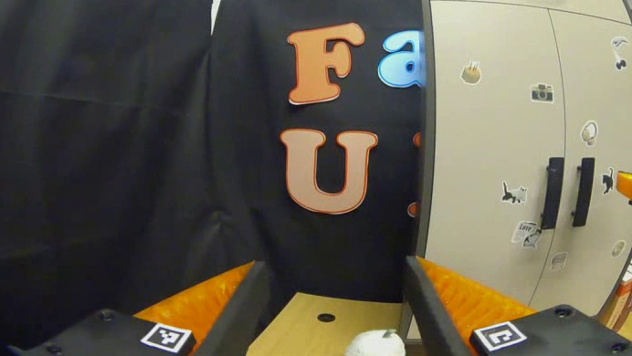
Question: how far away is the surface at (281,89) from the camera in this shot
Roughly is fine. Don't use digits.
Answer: one thousand forty millimetres

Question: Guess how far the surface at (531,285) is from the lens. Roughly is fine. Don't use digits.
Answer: four hundred sixty-three millimetres

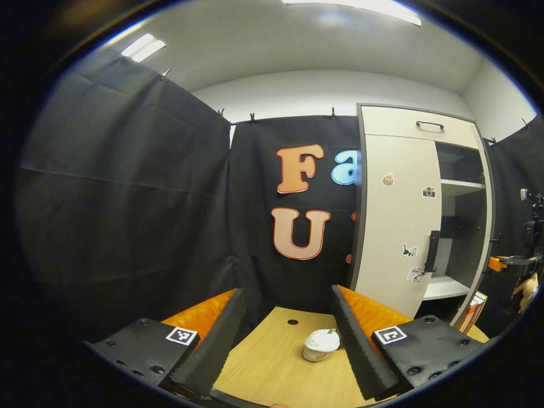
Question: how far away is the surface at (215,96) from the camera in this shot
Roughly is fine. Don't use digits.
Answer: two thousand two hundred twenty-six millimetres

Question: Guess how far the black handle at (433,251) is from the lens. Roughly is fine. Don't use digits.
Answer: three hundred sixty-six millimetres

